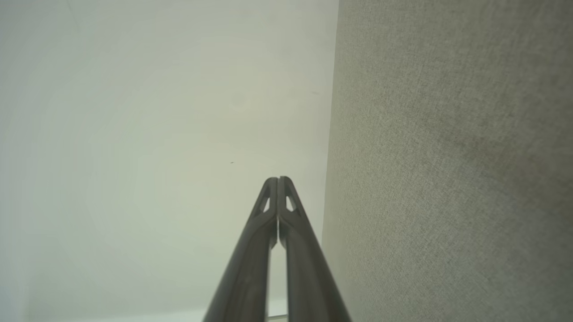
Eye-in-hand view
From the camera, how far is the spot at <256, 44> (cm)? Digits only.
46
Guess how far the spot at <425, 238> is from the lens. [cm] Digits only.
18
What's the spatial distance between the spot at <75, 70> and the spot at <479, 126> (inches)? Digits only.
23
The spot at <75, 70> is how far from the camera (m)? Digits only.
0.39
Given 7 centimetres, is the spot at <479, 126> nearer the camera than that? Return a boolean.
false
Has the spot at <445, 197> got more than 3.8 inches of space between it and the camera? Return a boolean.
true
